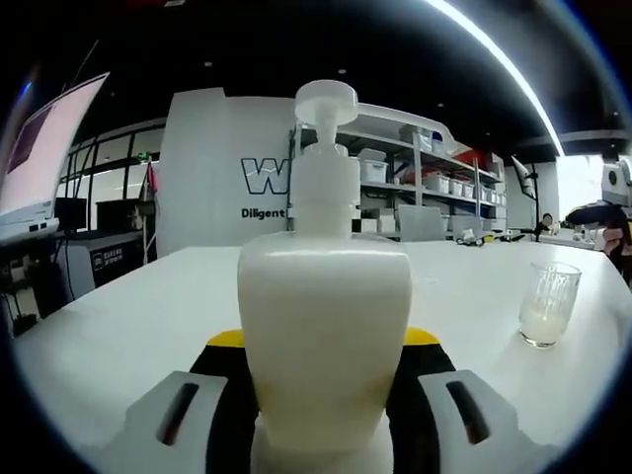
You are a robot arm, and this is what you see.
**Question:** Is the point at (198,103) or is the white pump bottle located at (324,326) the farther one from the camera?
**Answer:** I'd go with the point at (198,103).

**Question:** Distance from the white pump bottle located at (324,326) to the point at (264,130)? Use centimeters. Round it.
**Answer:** The distance is about 272 centimeters.

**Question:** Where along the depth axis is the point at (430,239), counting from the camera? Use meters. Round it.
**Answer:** 1.67 meters.

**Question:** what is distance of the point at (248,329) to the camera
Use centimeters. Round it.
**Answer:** The camera is 6 centimeters from the point at (248,329).

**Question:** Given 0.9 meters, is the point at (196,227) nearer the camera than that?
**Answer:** No

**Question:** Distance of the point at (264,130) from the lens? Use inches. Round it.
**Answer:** 91 inches from the camera.

